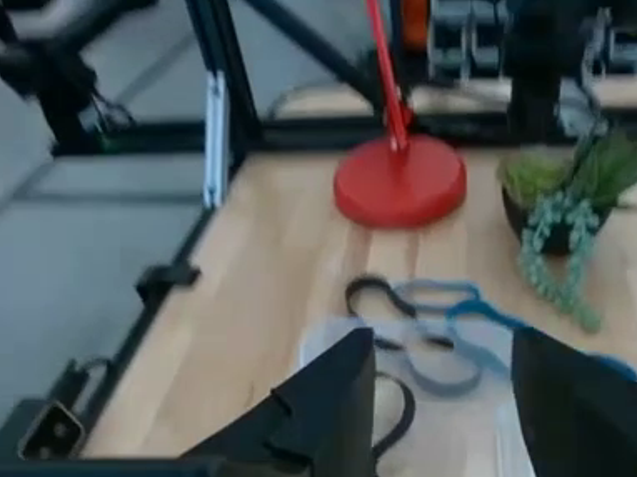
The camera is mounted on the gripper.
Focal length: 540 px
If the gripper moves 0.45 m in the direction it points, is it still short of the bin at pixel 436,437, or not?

nope

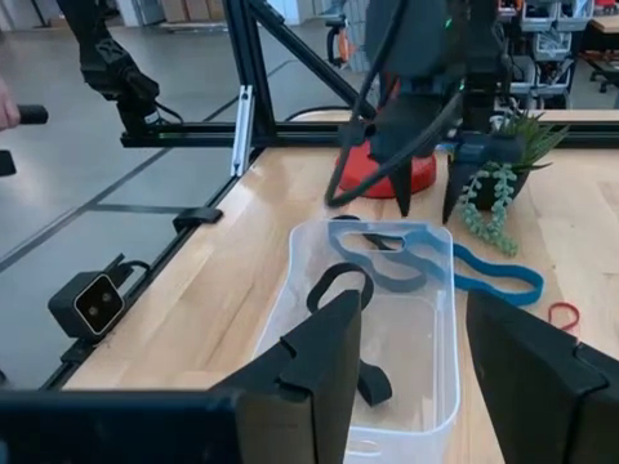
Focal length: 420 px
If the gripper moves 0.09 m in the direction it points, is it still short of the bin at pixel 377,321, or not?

yep

